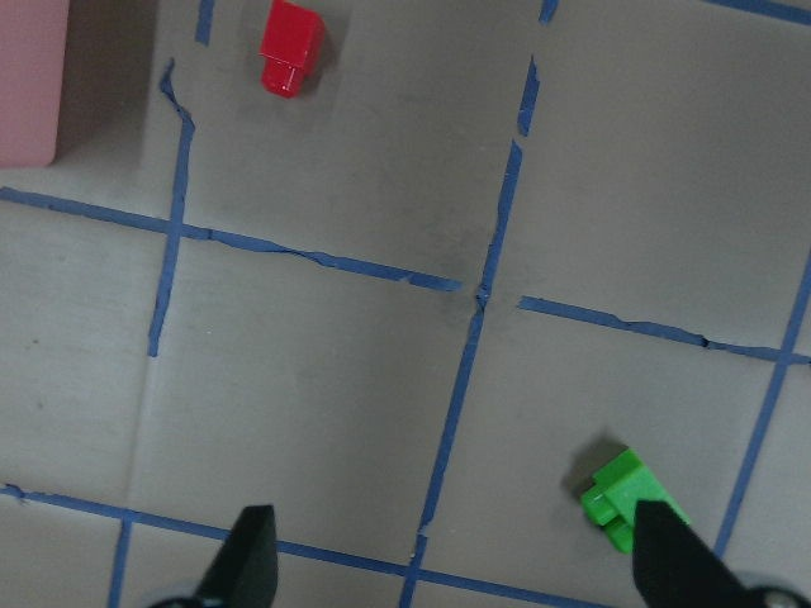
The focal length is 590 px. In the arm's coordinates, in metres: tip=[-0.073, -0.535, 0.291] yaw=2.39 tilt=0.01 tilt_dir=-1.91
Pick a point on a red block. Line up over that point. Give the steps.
Red block: at (294, 32)
Where the gripper would land: (426, 340)
Offset right in the picture ≈ -0.083 m
Offset up in the picture ≈ 0.215 m
Picture right, in the arm's axes = (cos(yaw), sin(yaw)) = (cos(2.39), sin(2.39)) = (-0.731, 0.683)
Picture up, in the arm's axes = (-sin(yaw), cos(yaw)) = (-0.683, -0.731)
Move = offset right · picture right + offset up · picture up = -0.083 · (-0.731, 0.683) + 0.215 · (-0.683, -0.731) = (-0.086, -0.214) m
Goal = tip + move = (-0.073, -0.535) + (-0.086, -0.214) = (-0.159, -0.749) m
Distance to move = √((-0.086)² + (-0.214)²) = 0.231 m
Lined up already (within 0.02 m)? 0.231 ≥ 0.02, so no
